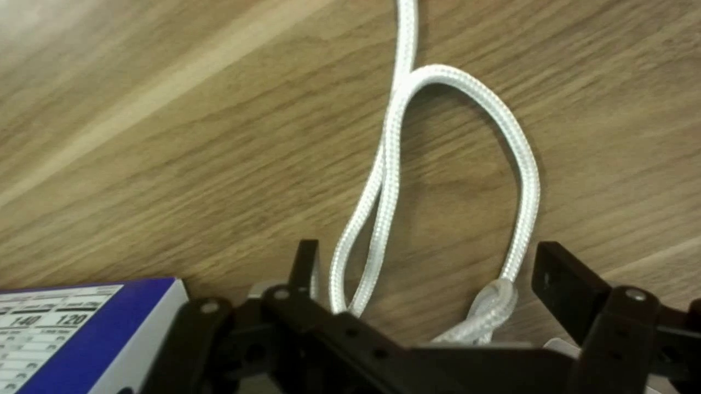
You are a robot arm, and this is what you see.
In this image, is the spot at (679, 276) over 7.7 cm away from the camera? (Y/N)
Y
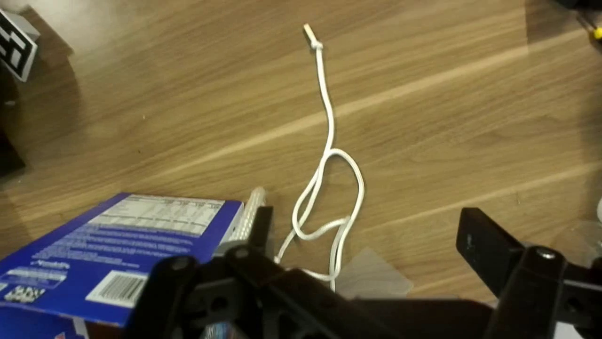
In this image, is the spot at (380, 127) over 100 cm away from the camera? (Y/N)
N
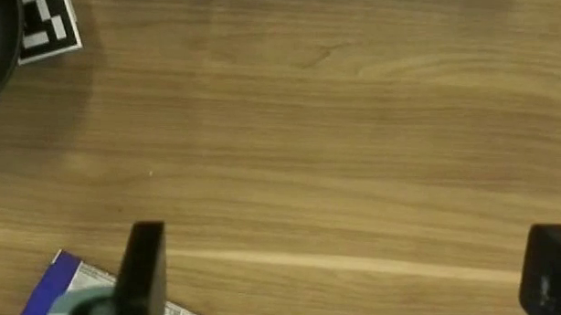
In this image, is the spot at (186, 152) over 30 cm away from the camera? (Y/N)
Y
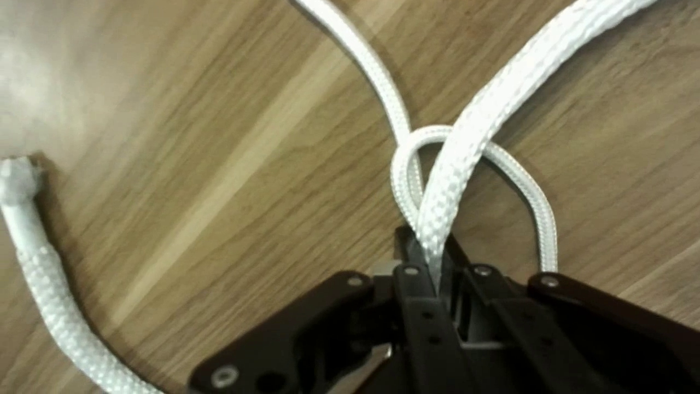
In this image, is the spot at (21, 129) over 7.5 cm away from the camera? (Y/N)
Y
